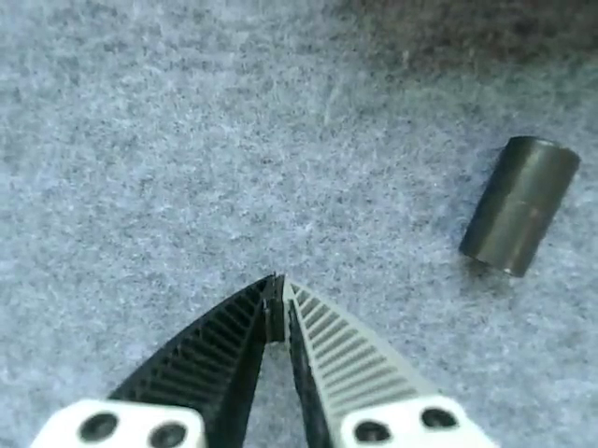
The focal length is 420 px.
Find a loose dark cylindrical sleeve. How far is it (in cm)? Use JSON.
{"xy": [519, 206], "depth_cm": 10.2}
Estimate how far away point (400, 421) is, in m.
0.071
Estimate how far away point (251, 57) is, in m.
0.113
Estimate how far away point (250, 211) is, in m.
0.118
